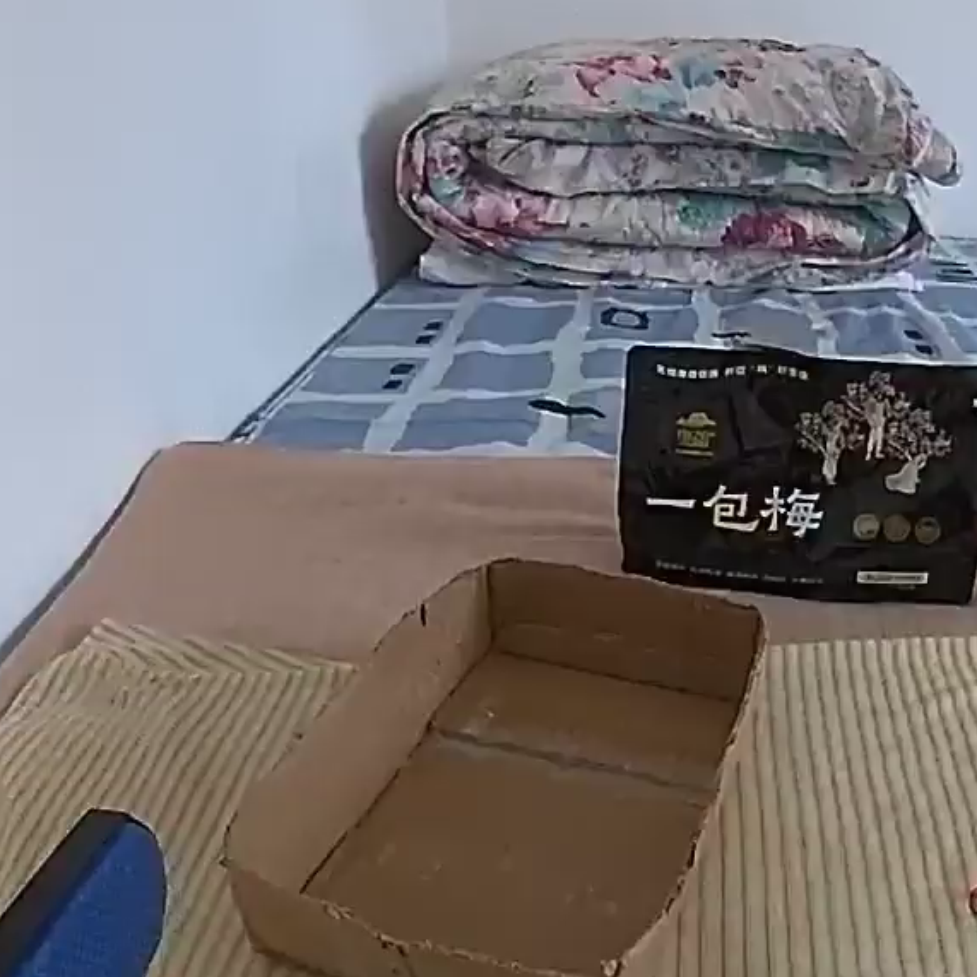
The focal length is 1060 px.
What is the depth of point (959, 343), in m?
1.20
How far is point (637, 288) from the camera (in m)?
1.38
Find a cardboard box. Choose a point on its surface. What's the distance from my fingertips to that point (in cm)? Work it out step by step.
Where the fingertips would meet: at (589, 801), depth ~ 13.1 cm
Cardboard box: at (478, 840), depth ~ 46.8 cm
Forward = object depth - fingertip depth = 46.8 - 13.1 = 33.7 cm
Right of the fingertips ~ -5.1 cm
Down from the fingertips ~ 10.9 cm
Straight-line distance = sqrt(forward**2 + right**2 + down**2) = sqrt(33.7**2 + (-5.1)**2 + 10.9**2) = 35.8 cm
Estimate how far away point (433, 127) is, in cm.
128.3
